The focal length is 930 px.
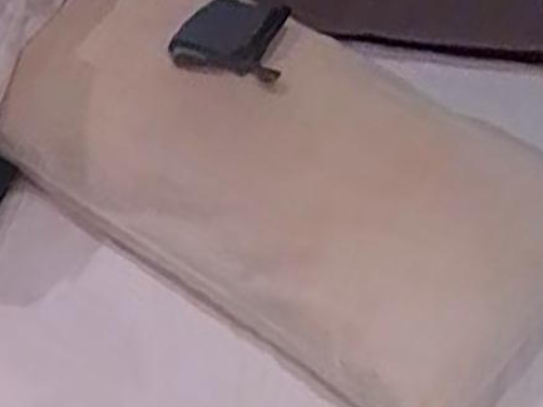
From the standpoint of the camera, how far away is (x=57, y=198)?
38.13 inches

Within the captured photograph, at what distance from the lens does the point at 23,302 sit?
0.899m

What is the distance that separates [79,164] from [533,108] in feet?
1.793

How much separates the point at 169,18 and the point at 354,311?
0.415 metres

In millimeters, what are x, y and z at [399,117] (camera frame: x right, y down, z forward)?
(118, -80, 861)

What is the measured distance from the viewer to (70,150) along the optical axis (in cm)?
97.1

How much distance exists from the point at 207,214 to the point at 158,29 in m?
0.268

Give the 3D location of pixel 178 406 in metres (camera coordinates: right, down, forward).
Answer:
(-0.081, 0.177, 0.807)

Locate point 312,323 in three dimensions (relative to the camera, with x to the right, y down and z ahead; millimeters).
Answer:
(36, 106, 814)

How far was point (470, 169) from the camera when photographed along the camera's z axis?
0.852 m

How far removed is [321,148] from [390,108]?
0.252 feet

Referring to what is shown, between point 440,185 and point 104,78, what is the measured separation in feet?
1.281

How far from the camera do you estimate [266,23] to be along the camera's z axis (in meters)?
1.038

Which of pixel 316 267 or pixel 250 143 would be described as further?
pixel 250 143

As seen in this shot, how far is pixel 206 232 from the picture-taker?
0.873 m

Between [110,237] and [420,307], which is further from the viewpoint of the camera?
[110,237]

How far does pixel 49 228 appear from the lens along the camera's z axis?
95.6 centimetres

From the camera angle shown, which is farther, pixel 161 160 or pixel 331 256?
pixel 161 160

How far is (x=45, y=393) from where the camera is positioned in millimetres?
813

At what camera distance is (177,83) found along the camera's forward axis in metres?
1.009

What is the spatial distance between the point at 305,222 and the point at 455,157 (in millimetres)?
150
